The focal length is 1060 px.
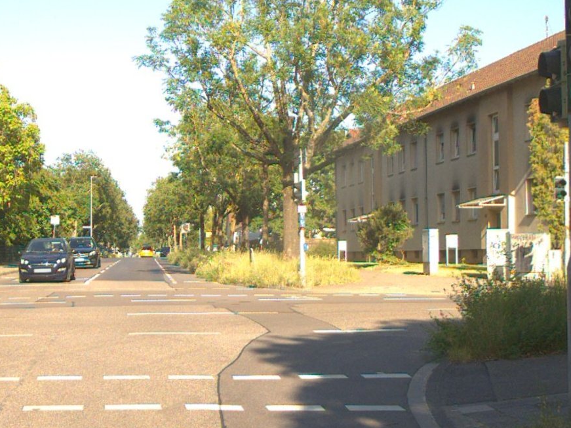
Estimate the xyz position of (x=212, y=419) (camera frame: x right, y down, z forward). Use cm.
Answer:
(-60, 161, 867)

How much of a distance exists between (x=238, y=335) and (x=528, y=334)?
203 inches

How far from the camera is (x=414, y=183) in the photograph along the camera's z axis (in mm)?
56019

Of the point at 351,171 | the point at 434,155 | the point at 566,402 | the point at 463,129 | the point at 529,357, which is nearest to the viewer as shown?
the point at 566,402

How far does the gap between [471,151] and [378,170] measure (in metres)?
13.0

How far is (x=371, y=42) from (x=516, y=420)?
1006 inches

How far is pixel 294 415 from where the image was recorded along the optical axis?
8843 millimetres

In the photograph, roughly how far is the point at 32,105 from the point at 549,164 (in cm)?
2687

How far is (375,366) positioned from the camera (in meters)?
12.1

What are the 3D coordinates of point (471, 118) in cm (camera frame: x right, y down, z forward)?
(824, -406, 4842)

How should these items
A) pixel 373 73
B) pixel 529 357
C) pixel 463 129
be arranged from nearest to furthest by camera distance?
1. pixel 529 357
2. pixel 373 73
3. pixel 463 129

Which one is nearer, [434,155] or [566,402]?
[566,402]

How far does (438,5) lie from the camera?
118 ft

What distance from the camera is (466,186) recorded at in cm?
4898

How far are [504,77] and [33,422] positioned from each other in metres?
38.7

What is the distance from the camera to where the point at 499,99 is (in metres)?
44.6

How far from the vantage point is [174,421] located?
8477 mm

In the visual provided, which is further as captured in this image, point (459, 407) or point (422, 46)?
point (422, 46)

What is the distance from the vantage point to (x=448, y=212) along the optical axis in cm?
5119

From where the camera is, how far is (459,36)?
35.8 m

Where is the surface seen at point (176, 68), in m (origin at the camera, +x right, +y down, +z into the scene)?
(-3.80, -4.84, 36.82)

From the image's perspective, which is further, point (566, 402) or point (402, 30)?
point (402, 30)

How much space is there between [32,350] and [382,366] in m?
4.69
